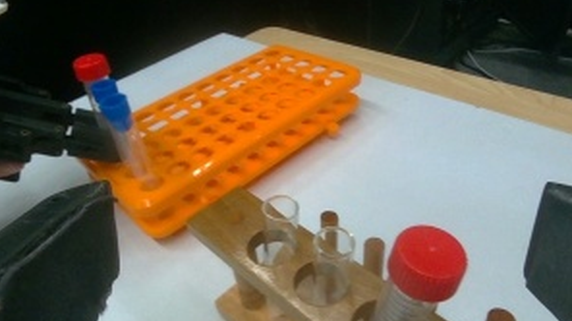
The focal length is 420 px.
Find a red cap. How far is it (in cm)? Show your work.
Location: (428, 258)
Opposite edges: (415, 299), (439, 229)
Apparent size = √((439 − 415)² + (299 − 229)²) = 74 px
Actual size ≈ 2.2 cm
Depth = focal length × actual size ÷ apparent size = 420 × 2.2 ÷ 74 = 12.5 cm
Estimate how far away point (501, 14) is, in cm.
195.5
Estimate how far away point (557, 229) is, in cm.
7.4
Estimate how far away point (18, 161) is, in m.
0.263
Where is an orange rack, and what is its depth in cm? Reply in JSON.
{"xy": [219, 130], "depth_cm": 34.3}
